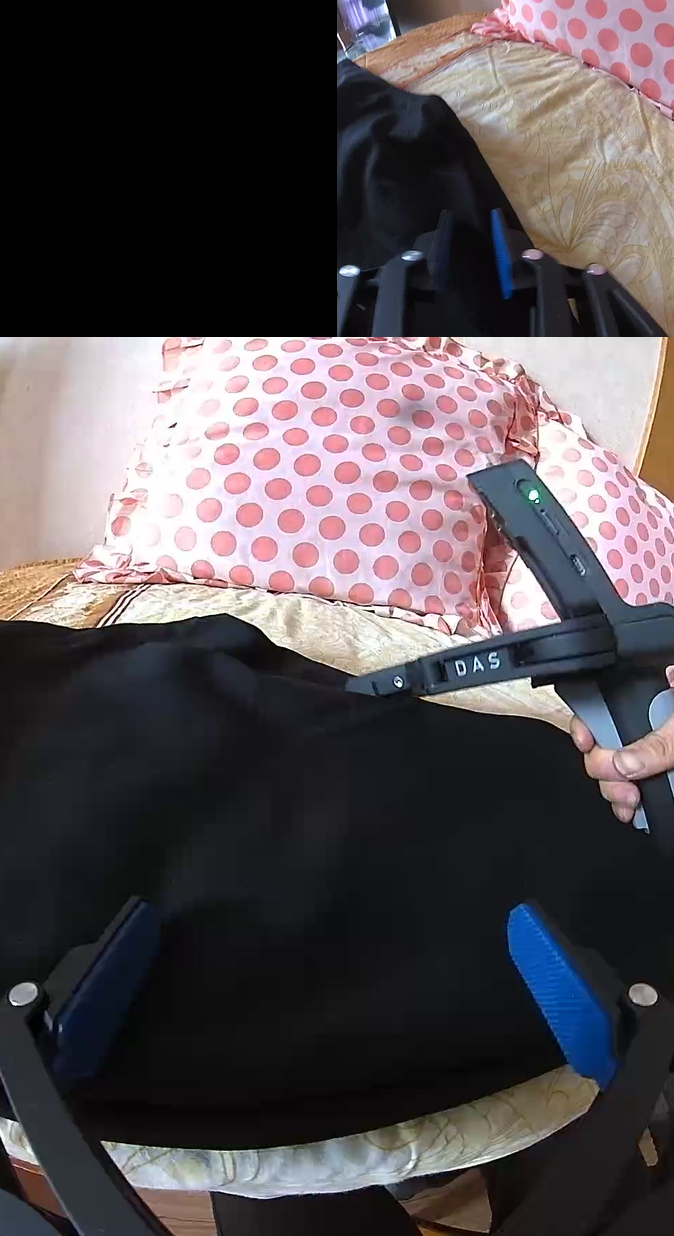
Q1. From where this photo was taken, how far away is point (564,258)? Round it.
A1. About 12 cm from the camera.

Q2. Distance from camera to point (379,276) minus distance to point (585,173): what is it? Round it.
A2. That's about -9 cm.

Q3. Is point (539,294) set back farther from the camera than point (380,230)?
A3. No.

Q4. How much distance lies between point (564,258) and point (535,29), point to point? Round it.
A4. Approximately 30 cm.

